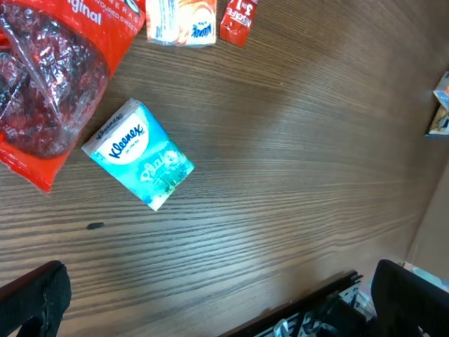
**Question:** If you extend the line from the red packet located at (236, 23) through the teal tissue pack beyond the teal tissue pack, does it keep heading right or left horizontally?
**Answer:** left

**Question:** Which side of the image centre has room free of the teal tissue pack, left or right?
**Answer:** right

